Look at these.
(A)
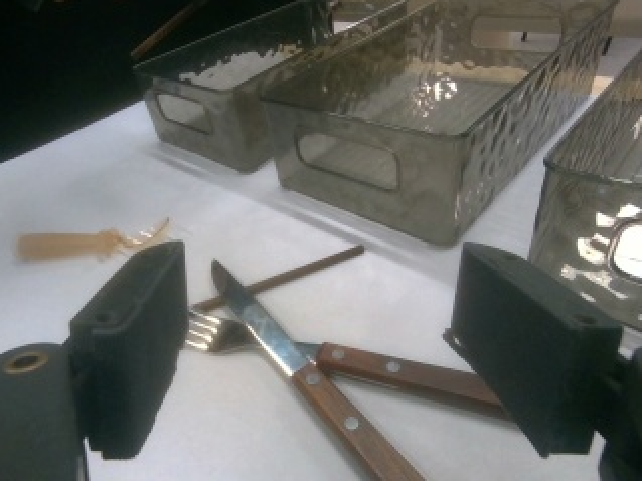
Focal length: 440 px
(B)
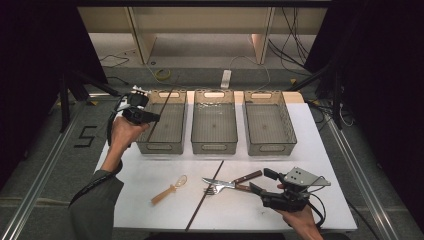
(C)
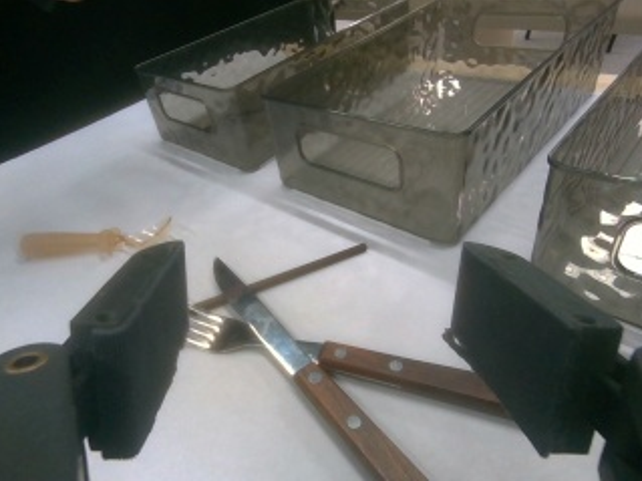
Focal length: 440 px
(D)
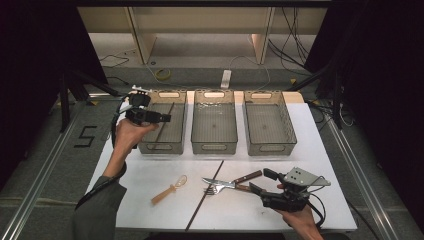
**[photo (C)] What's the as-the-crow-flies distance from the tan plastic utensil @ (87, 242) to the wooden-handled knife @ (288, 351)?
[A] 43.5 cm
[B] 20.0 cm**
[B]

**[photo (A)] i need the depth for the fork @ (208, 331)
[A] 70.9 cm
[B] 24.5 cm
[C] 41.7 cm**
[B]

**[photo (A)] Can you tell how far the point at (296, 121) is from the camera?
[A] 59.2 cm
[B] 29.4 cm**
[B]

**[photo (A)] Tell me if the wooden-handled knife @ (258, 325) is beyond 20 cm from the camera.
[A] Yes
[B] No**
[A]

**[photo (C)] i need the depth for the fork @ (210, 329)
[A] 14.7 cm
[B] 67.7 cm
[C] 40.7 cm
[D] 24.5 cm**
[D]

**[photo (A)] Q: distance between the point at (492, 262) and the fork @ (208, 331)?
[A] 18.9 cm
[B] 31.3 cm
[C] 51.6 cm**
[A]

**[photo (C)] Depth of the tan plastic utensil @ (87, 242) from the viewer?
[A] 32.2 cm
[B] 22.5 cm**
[A]

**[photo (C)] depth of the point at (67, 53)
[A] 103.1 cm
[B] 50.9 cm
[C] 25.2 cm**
[A]

